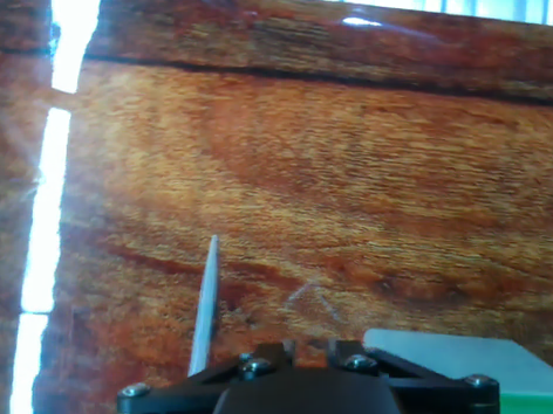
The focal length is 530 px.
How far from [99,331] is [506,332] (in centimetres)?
30.7

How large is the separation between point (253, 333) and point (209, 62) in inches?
8.17

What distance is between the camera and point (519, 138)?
1.262 feet

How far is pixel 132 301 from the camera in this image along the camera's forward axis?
411mm

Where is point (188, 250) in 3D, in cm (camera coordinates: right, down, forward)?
(-6.7, 3.3, 40.7)

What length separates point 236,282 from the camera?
0.404m

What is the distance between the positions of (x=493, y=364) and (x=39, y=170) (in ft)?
1.137

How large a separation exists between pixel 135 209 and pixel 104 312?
0.266 feet

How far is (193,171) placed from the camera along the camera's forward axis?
40.6cm

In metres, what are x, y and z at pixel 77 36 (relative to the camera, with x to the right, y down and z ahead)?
(-0.148, -0.128, 0.412)

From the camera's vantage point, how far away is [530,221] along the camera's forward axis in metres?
0.385

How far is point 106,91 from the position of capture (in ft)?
1.347

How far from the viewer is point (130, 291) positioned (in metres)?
0.411

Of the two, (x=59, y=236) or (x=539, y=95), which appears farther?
(x=59, y=236)

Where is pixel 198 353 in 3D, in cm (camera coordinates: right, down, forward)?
(-5.8, 11.1, 40.7)

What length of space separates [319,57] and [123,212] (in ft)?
0.617

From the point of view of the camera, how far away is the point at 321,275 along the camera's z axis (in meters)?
0.399

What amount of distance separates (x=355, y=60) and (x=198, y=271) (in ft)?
0.653

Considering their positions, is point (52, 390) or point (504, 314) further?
point (52, 390)

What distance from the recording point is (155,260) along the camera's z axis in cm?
40.9
